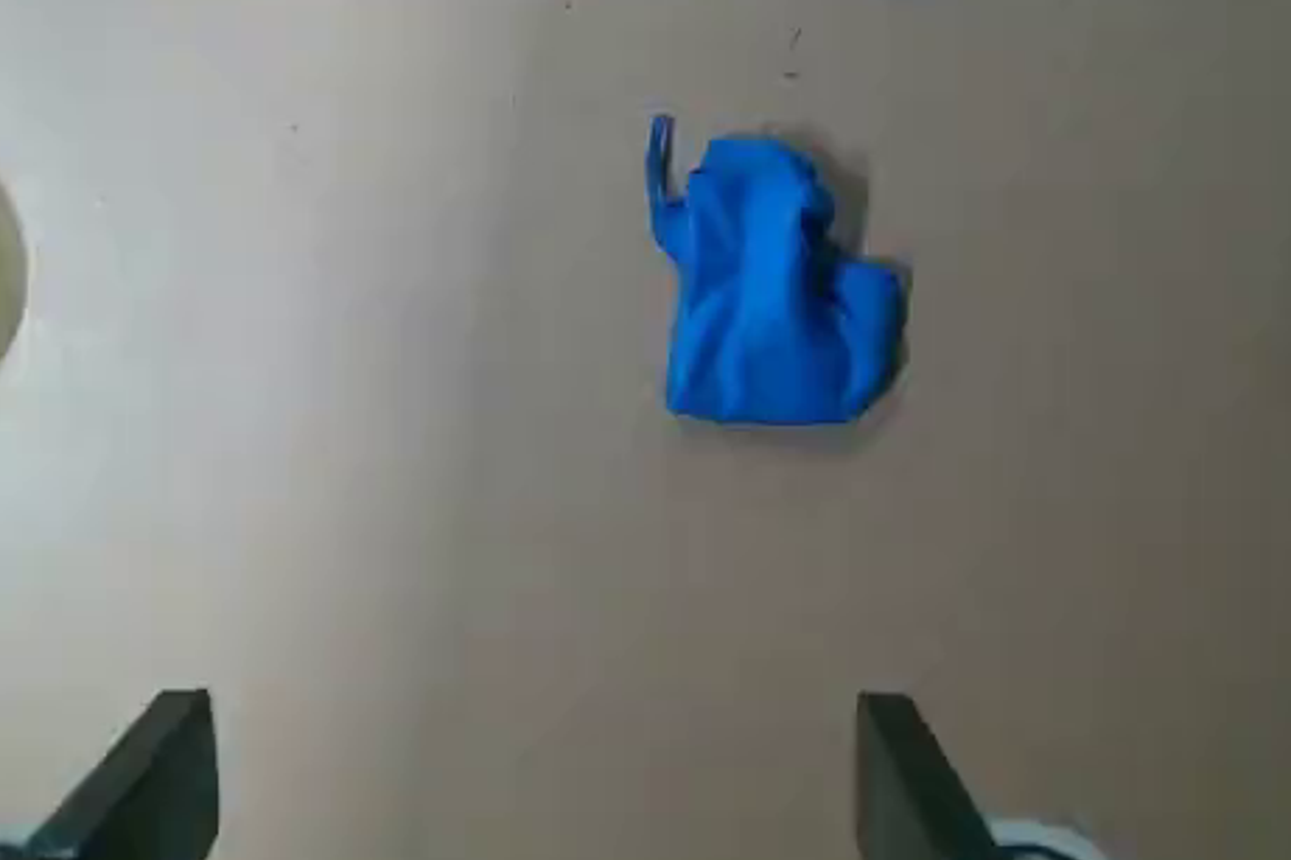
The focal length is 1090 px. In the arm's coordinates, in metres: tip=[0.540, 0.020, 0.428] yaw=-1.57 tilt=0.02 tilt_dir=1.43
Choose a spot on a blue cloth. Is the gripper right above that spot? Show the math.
Blue cloth: at (788, 326)
Going straight down, the gripper lands at: (607, 336)
Error right in the image ~ 0.091 m
Error up in the image ~ 0.008 m
Image right, in the arm's axes = (cos(yaw), sin(yaw)) = (cos(-1.57), sin(-1.57)) = (0.001, -1.000)
Image up, in the arm's axes = (-sin(yaw), cos(yaw)) = (1.000, 0.001)
Move = error right * image right + error up * image up = 0.091 * (0.001, -1.000) + 0.008 * (1.000, 0.001) = (0.008, -0.091) m
Target = tip + move = (0.540, 0.020) + (0.008, -0.091) = (0.548, -0.071) m
Length of the move = sqrt(0.008**2 + (-0.091)**2) = 0.091 m
Lined up (within 0.02 m)? 0.091 >= 0.02, so no
